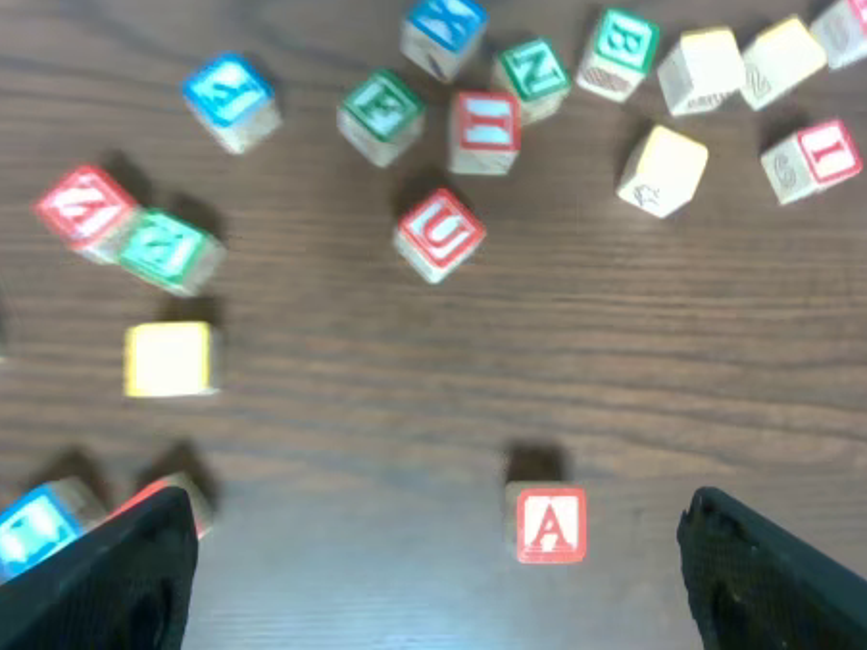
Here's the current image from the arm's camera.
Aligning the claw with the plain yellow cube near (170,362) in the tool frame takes 112 millimeters to the left and 67 millimeters down.
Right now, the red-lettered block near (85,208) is 247 millimeters from the gripper tips.
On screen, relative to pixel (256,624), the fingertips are higher.
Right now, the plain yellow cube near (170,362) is 204 millimeters from the gripper tips.
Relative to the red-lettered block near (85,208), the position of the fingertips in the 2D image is lower.
